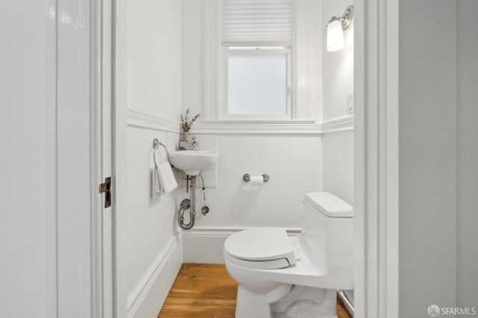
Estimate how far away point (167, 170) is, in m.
1.328
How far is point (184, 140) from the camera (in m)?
1.889
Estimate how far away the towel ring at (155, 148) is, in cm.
132.5
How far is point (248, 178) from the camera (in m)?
1.888
